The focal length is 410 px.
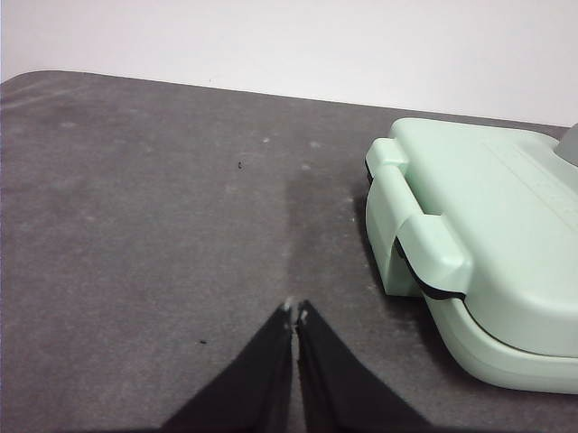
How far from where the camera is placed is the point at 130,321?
0.844ft

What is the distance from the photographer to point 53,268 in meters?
0.288

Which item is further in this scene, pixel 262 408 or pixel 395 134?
pixel 395 134

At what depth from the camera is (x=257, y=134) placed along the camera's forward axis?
535mm

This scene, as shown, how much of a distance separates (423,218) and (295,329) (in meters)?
0.170

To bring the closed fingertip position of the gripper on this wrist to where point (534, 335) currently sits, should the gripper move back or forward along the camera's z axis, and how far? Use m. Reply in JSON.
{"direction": "forward", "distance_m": 0.073}

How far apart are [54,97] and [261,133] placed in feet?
0.931

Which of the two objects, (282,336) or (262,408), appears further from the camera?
(282,336)

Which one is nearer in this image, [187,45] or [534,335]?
[534,335]

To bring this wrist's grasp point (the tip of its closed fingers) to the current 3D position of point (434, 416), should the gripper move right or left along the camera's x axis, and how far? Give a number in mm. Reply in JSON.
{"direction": "right", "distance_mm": 76}

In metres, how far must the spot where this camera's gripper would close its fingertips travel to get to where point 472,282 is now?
0.134

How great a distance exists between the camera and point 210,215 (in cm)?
36.6

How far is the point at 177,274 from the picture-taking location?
29.8 cm

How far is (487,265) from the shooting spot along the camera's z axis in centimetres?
21.3

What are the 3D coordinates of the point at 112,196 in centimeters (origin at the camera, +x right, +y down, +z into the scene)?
(-16.5, -1.9, 37.1)

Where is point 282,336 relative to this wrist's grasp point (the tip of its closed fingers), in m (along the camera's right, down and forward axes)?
(-0.004, -0.002, -0.027)

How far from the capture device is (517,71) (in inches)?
27.45

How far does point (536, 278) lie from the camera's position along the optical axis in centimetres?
20.3

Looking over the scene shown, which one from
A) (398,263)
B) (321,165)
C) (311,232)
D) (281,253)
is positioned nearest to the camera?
(398,263)

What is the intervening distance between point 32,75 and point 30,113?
0.555ft

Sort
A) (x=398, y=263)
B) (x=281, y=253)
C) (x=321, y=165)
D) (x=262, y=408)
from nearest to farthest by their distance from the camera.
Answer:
1. (x=262, y=408)
2. (x=398, y=263)
3. (x=281, y=253)
4. (x=321, y=165)

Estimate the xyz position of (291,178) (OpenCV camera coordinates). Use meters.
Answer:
(-0.005, -0.042, 0.445)

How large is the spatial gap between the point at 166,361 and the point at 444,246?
0.562 feet

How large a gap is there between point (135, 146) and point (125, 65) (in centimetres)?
27.3

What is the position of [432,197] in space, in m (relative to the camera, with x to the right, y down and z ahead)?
(0.092, -0.013, 0.277)

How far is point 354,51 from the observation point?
668 millimetres

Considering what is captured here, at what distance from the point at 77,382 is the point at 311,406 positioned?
0.178m
